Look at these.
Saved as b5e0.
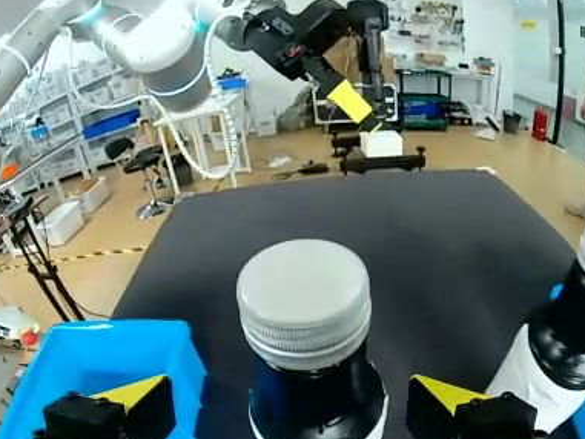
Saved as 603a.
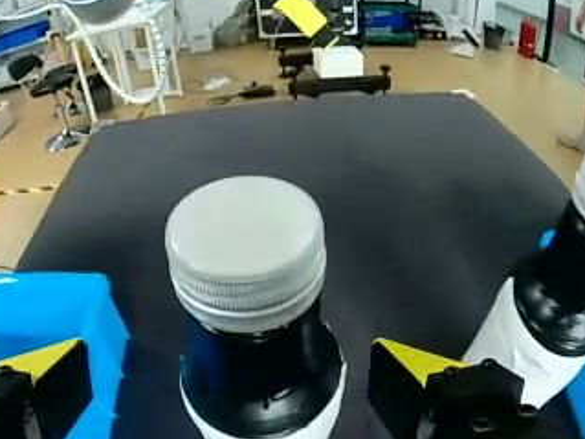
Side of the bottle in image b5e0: right.
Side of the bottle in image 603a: right.
